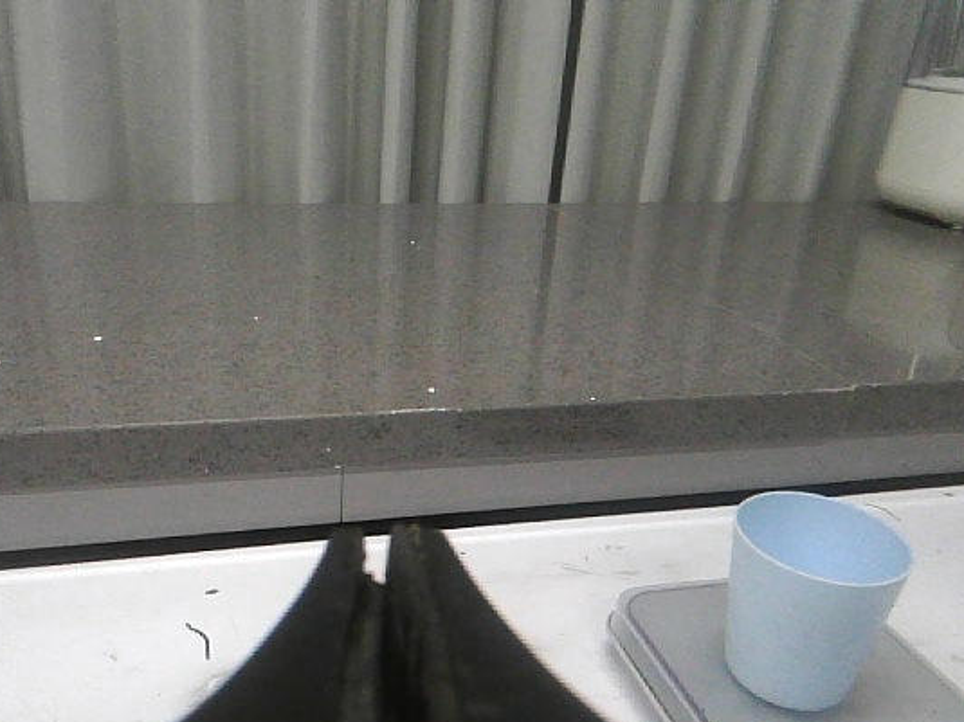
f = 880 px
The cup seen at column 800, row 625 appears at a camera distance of 39.5cm.
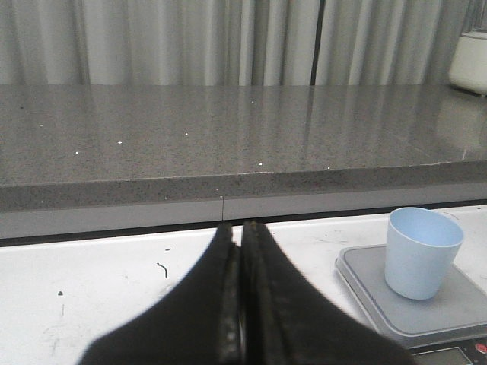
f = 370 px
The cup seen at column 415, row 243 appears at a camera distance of 38.3cm.
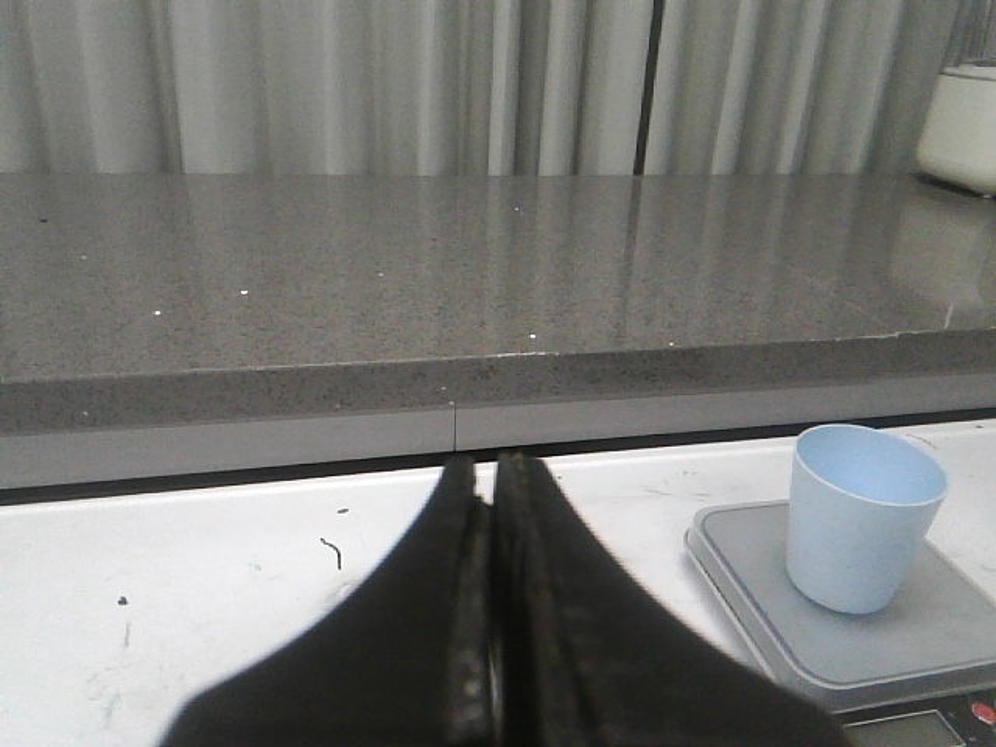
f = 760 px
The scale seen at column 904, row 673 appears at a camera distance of 39.0cm.
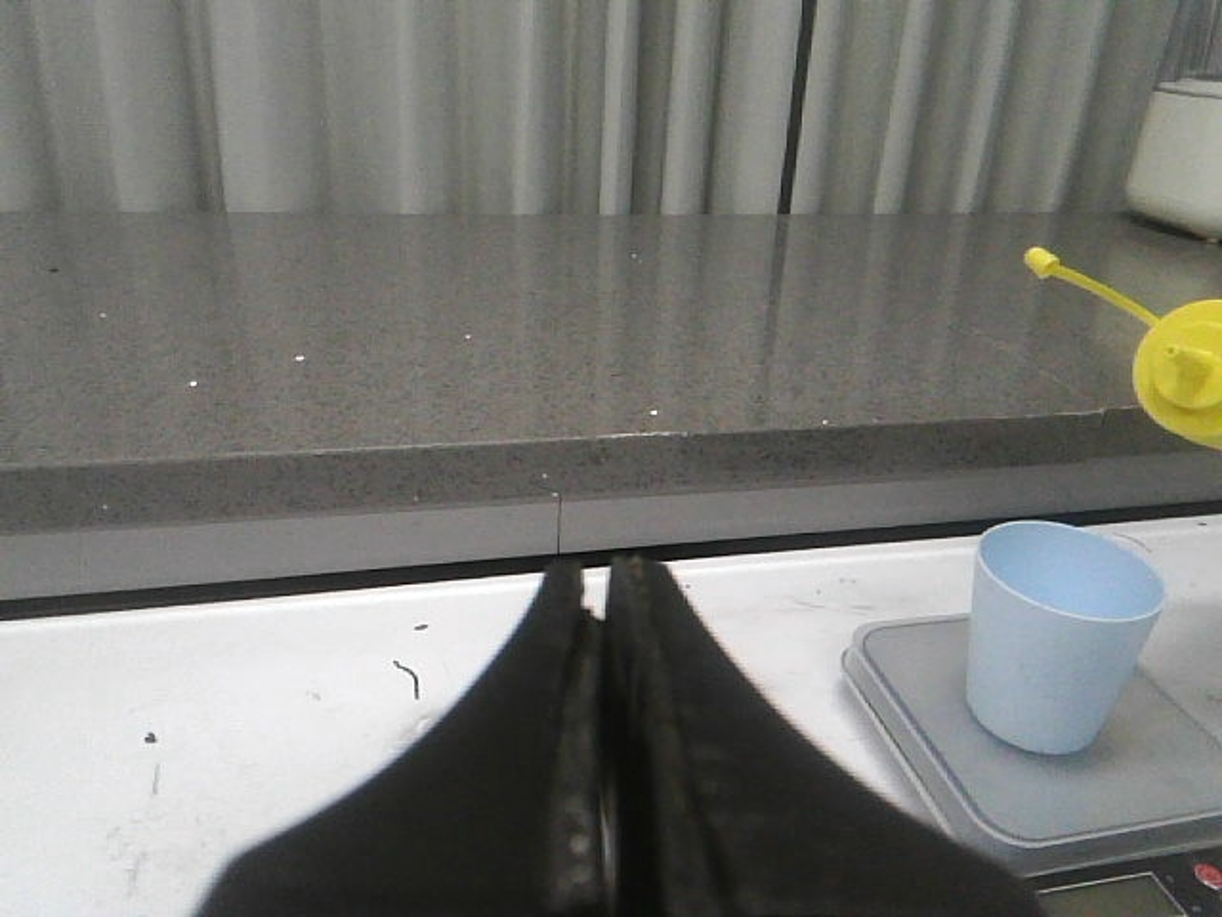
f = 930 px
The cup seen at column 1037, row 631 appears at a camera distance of 38.9cm.
